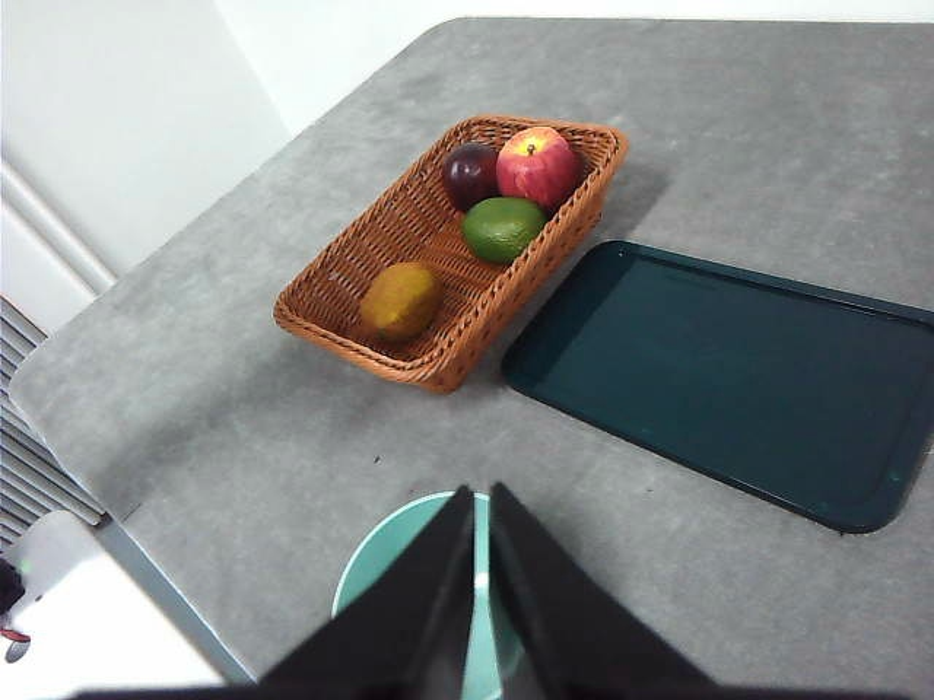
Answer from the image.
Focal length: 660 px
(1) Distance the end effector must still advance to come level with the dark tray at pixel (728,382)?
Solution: 28.8 centimeters
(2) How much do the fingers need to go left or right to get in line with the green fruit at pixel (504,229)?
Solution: 2.0 centimeters right
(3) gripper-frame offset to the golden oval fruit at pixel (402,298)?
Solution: 6.0 centimeters left, 7.6 centimeters down, 38.6 centimeters forward
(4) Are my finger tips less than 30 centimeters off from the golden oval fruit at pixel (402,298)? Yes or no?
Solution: no
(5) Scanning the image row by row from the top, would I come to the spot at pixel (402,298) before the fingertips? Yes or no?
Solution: yes
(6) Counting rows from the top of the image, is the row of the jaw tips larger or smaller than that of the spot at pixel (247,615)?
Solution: smaller
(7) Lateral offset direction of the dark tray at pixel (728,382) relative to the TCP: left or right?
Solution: right
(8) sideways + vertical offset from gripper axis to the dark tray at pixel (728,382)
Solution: 16.3 centimeters right, 10.5 centimeters down
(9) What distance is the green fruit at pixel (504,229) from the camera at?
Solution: 52.0 centimeters
